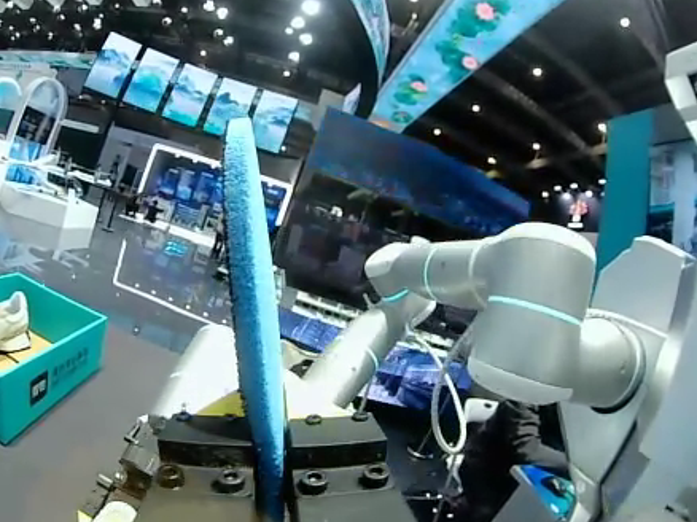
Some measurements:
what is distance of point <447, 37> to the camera ~11.8 ft
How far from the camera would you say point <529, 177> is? ~21.0 ft
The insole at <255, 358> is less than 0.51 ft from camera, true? yes
